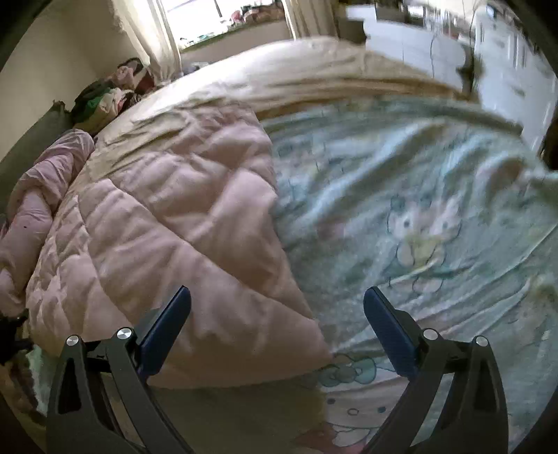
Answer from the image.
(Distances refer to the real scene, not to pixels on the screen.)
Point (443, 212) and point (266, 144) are 236 mm apart.
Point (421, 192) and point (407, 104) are 202 mm apart.
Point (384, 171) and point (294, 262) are 139 mm apart.
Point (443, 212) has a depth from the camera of 165 mm.
